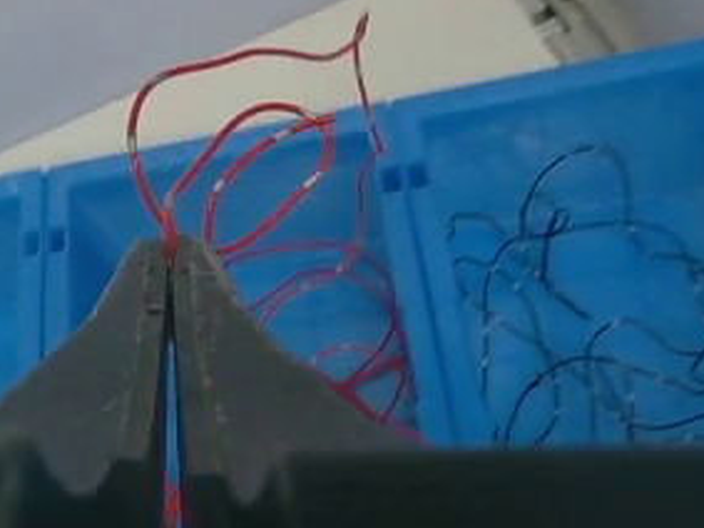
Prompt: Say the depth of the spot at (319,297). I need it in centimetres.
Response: Its depth is about 48.4 centimetres.

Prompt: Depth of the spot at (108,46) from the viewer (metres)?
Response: The depth is 0.521 metres.

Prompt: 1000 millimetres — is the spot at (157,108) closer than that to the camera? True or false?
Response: True

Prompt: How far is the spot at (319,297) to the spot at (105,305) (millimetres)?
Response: Around 371 millimetres.

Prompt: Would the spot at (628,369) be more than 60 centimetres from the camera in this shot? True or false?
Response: False

